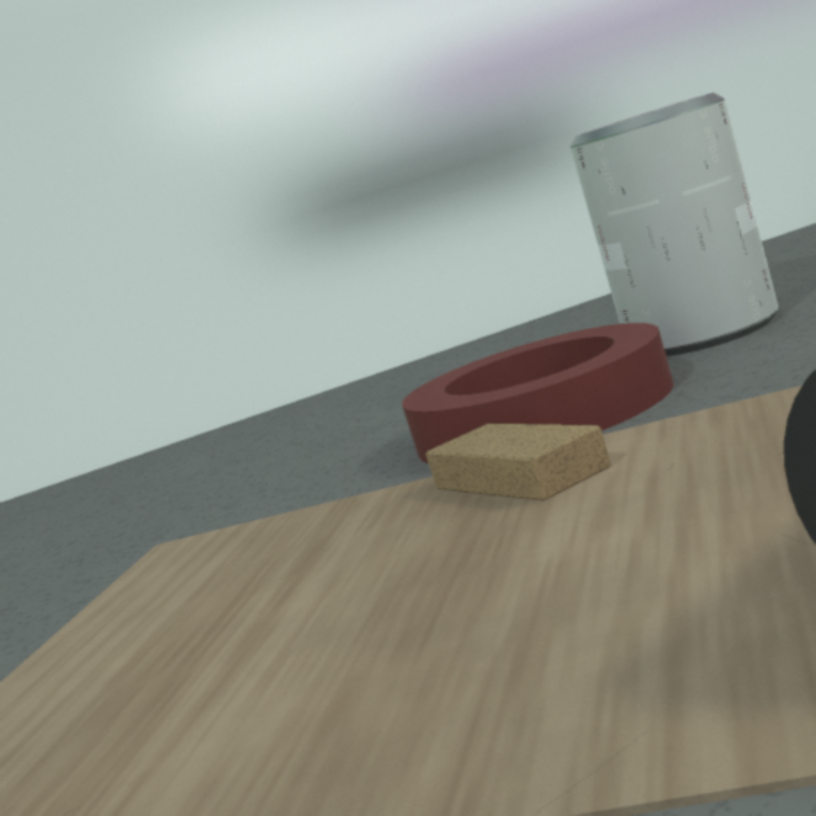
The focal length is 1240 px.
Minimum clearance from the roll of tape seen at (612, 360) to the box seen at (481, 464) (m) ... 0.006
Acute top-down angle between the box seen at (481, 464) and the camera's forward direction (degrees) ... 29
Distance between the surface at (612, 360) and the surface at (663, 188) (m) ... 0.110
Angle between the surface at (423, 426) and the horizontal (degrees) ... 89
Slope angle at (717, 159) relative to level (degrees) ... 90
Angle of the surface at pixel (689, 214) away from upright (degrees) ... 0
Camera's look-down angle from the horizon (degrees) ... 10
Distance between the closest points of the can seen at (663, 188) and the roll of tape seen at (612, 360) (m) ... 0.020
